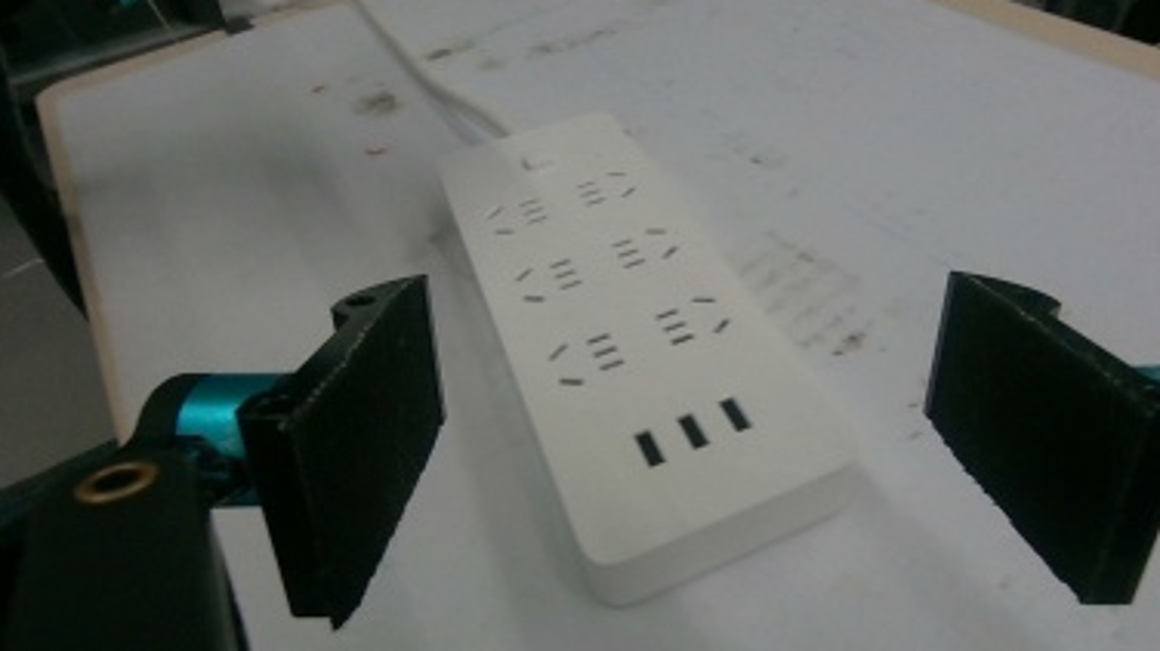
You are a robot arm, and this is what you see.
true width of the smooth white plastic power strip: 0.083 m
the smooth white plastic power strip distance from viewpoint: 0.198 m
